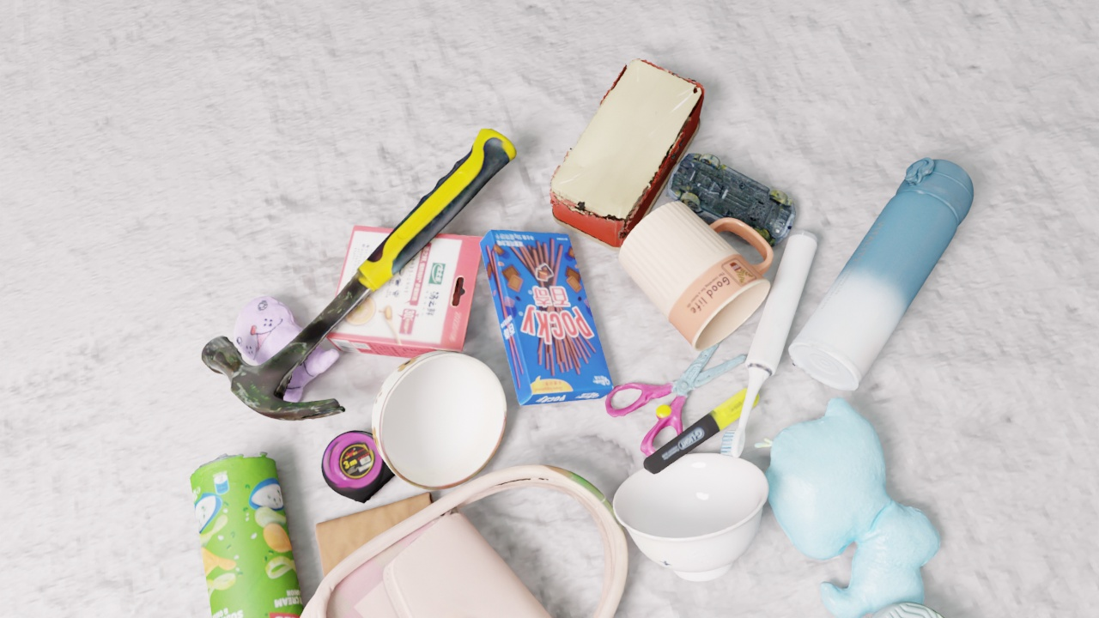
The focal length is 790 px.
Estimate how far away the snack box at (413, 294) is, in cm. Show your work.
Edges: (336, 289), (475, 289)
Real size ≈ 12.6 cm
Apparent size = 475 − 336 = 139 px
Distance = focal length × real size / apparent size = 790 × 12.6 / 139 = 71.6 cm
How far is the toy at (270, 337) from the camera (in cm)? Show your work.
Edges: (241, 309), (315, 378)
Real size ≈ 9.2 cm
Apparent size = √((315 − 241)² + (378 − 309)²) = 101 px
Distance = focal length × real size / apparent size = 790 × 9.2 / 101 = 72.0 cm
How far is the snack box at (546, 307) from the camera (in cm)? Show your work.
Edges: (524, 231), (567, 401)
Real size ≈ 15.3 cm
Apparent size = √((567 − 524)² + (401 − 231)²) = 175 px
Distance = focal length × real size / apparent size = 790 × 15.3 / 175 = 69.1 cm
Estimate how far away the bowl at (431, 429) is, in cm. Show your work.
Edges: (439, 350), (439, 489)
Real size ≈ 11.6 cm
Apparent size = 489 − 350 = 139 px
Distance = focal length × real size / apparent size = 790 × 11.6 / 139 = 65.9 cm
